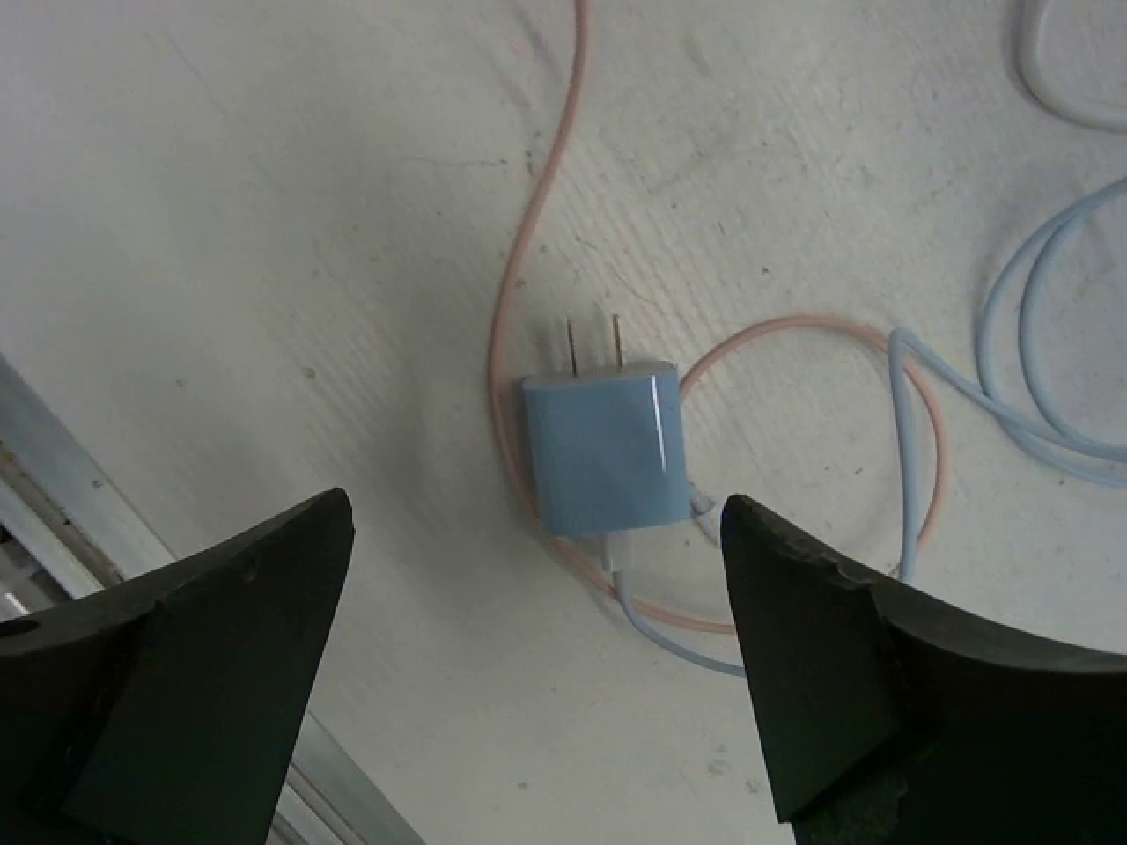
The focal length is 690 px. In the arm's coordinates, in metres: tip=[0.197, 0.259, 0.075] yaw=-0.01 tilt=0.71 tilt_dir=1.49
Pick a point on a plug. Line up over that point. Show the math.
Plug: at (604, 426)
Spot straight below the gripper: (531, 468)
Error right in the image ≈ 0.019 m
Error up in the image ≈ 0.012 m
Image right, in the arm's axes = (cos(yaw), sin(yaw)) = (cos(-0.01), sin(-0.01)) = (1.000, -0.010)
Image up, in the arm's axes = (-sin(yaw), cos(yaw)) = (0.010, 1.000)
Move = error right × image right + error up × image up = 0.019 × (1.000, -0.010) + 0.012 × (0.010, 1.000) = (0.019, 0.012) m
Target = tip + move = (0.197, 0.259) + (0.019, 0.012) = (0.216, 0.271) m
Distance to move = √(0.019² + 0.012²) = 0.022 m
Lined up before moving (within 0.02 m)? 0.022 ≥ 0.02, so no
